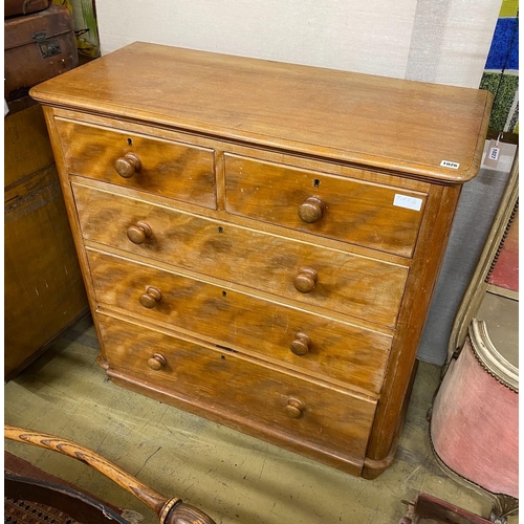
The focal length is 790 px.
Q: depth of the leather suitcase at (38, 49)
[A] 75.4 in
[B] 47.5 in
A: A
